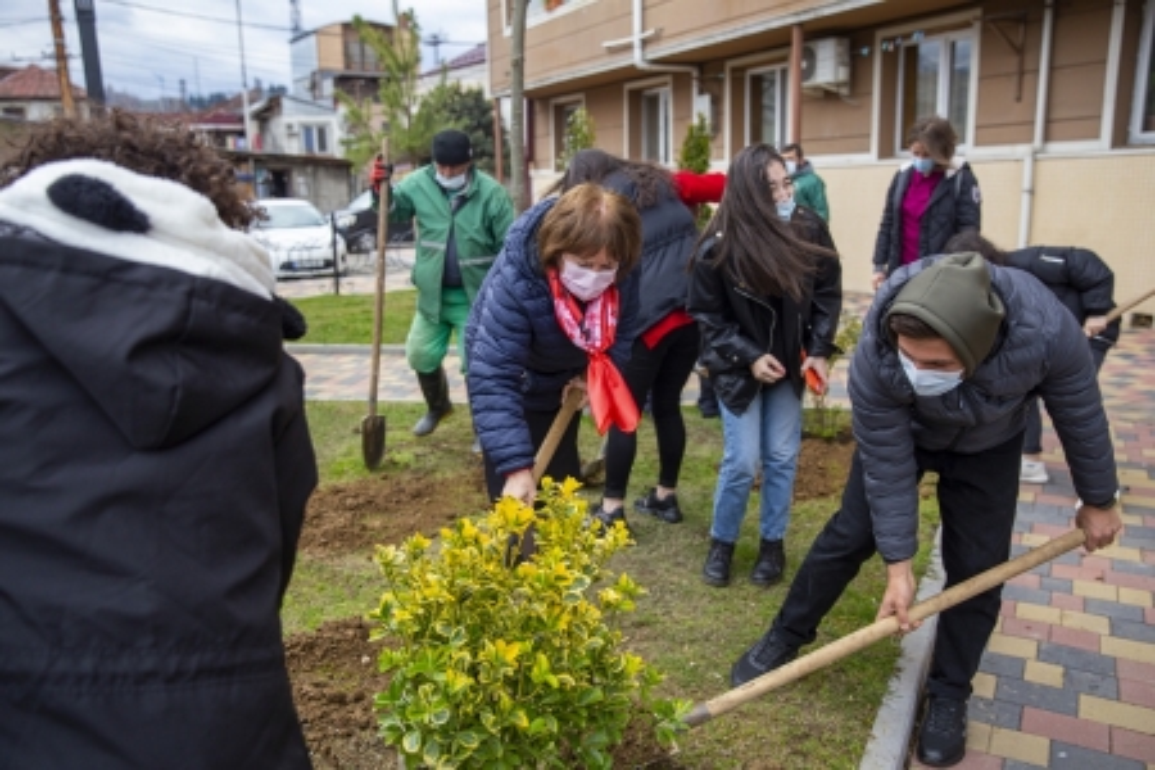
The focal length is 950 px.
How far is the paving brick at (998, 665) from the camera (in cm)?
312.3
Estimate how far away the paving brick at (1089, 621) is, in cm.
336.5
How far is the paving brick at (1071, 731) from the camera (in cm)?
276.0
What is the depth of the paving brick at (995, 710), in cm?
286.9
